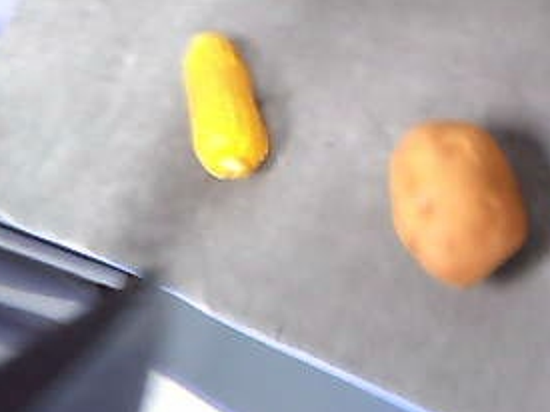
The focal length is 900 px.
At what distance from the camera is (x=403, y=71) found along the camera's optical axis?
54.9cm

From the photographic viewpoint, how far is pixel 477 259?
1.366 feet

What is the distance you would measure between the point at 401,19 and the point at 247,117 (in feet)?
0.40

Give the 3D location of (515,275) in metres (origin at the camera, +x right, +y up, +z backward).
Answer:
(0.119, -0.035, -0.444)

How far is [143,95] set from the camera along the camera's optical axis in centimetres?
73.9

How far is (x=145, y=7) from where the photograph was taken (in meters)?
0.79

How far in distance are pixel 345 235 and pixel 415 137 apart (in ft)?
0.33

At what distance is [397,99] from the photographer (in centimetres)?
54.3

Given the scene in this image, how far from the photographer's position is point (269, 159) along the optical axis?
60.5 centimetres

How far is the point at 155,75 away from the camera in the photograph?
0.74 meters

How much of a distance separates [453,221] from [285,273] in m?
0.16

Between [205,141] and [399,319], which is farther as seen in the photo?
[205,141]

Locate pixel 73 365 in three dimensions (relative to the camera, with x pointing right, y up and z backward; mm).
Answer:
(-21, -17, -101)

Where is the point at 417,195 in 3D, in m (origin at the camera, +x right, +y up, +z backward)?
(0.069, 0.005, -0.434)

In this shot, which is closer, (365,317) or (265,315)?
(365,317)

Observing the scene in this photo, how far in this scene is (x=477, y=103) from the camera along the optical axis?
499 mm

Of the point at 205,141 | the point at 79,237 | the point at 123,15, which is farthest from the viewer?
the point at 123,15

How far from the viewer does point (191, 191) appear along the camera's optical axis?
25.64 inches

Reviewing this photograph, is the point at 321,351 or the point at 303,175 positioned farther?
the point at 303,175

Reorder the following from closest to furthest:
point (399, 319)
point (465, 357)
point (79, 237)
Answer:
point (465, 357) → point (399, 319) → point (79, 237)

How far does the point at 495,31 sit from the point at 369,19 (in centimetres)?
10.5

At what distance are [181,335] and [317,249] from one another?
0.404 ft

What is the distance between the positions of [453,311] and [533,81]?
132mm
